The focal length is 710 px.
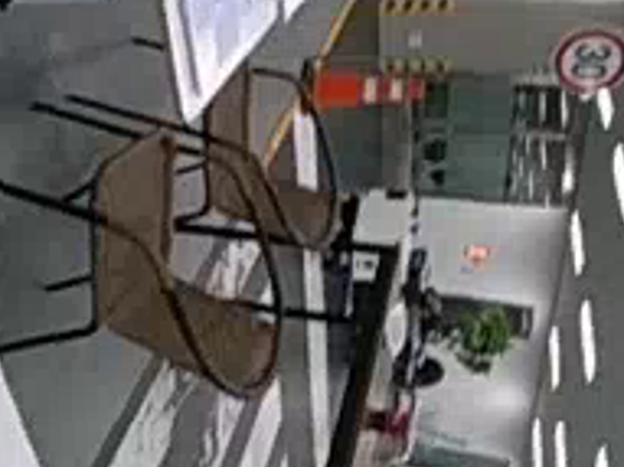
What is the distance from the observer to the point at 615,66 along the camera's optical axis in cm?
477.7

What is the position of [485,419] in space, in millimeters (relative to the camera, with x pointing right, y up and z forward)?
(2018, -2245, 9315)

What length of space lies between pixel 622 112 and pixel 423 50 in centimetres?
222.9

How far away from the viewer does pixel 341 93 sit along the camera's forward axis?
4.93 metres

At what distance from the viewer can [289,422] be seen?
5.57 metres

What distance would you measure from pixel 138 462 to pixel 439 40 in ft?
20.77

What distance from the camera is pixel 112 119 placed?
2329 millimetres

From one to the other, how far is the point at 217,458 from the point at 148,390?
3.779ft

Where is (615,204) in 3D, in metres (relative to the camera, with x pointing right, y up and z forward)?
(3.148, 0.339, 8.246)

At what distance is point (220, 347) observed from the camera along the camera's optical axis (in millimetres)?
1686

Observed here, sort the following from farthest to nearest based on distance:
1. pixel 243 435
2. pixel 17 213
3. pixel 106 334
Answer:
pixel 243 435
pixel 106 334
pixel 17 213

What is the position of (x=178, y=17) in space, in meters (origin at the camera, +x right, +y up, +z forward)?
(-0.207, 0.335, 1.059)

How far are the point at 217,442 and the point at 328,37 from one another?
3.49 metres

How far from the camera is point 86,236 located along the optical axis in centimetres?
223.2

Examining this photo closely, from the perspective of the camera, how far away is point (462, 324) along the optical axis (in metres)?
9.39

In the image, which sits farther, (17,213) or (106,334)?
(106,334)

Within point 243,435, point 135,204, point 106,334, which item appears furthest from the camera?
point 243,435

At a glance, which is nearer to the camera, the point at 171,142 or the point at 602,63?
the point at 171,142

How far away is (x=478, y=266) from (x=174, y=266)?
719.0cm

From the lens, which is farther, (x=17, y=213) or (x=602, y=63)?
(x=602, y=63)

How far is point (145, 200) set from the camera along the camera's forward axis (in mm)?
1673

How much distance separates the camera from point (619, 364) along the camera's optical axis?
7340 mm

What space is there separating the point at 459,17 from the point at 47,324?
266.95 inches
